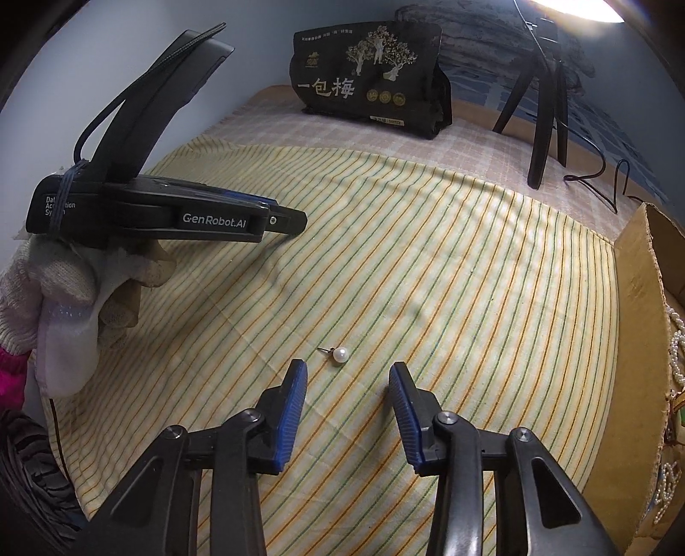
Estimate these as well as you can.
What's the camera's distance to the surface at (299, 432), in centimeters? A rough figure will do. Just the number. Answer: 12
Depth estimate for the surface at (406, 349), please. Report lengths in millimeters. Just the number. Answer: 138
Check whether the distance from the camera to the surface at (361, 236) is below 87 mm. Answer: no
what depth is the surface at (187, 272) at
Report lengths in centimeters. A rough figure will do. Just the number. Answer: 19
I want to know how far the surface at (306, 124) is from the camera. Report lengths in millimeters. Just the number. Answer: 308
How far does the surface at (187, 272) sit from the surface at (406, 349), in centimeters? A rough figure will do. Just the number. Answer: 18
